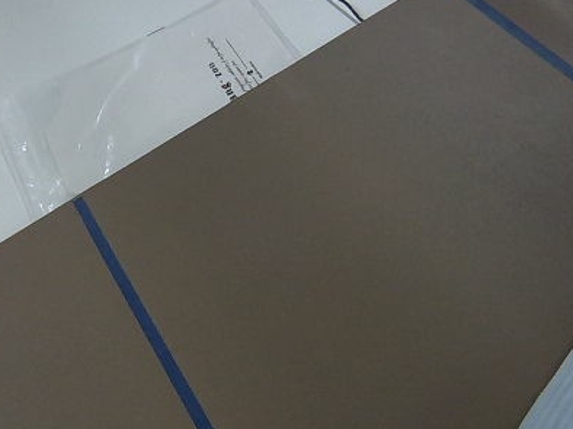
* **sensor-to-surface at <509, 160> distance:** 0.54 m
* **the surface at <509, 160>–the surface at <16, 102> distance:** 0.58 m
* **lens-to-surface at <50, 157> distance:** 0.76 m
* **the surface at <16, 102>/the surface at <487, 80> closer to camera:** the surface at <487, 80>
